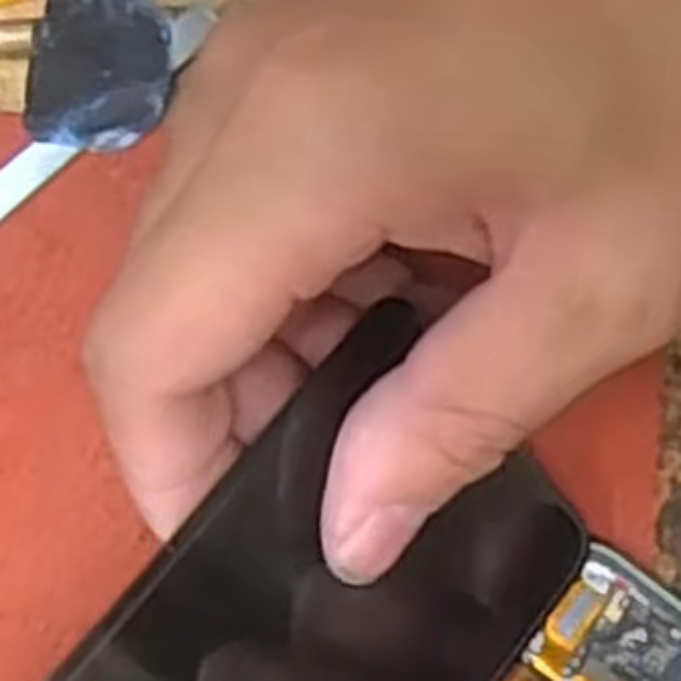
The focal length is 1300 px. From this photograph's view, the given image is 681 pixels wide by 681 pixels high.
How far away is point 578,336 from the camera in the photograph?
0.19 meters

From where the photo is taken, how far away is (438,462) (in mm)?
204

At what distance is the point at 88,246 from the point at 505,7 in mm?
132

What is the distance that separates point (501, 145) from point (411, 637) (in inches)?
4.86

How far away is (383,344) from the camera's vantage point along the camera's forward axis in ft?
0.69

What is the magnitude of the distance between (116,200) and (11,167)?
2.5 centimetres

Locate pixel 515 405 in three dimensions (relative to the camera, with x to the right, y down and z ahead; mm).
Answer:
(26, 9, 199)

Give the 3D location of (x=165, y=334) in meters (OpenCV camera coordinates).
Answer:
(-0.025, -0.001, 0.182)

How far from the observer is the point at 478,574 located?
265 mm

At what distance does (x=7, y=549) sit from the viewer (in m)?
0.26

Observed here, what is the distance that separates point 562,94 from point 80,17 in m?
0.16

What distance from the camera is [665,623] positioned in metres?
0.25

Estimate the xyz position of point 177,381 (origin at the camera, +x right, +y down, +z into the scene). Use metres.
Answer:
(-0.023, 0.006, 0.185)

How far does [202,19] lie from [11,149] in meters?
0.05

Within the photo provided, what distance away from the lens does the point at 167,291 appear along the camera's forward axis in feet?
0.59

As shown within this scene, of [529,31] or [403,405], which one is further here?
[403,405]

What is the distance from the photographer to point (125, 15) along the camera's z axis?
296 mm

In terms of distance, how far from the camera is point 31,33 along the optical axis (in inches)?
11.70

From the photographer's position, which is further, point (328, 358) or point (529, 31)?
point (328, 358)

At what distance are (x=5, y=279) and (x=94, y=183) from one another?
0.094 feet
